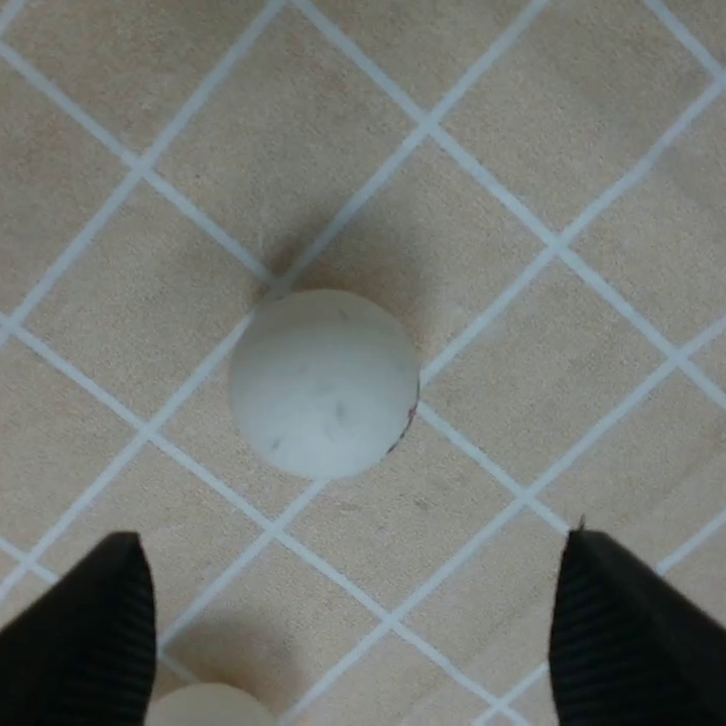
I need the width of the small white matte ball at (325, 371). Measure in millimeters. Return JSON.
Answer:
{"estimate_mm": 37}
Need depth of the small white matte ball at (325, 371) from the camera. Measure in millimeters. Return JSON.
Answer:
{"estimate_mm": 171}
